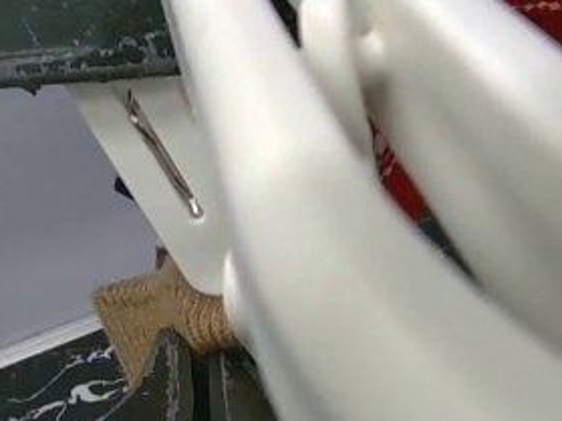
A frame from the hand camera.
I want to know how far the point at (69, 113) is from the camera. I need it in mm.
about 605 mm
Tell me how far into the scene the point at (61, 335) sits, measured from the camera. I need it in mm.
about 666 mm
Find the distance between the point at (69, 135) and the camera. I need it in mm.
about 614 mm
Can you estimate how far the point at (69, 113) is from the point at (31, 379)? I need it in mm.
about 220 mm
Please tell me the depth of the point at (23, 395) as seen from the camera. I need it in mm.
about 618 mm
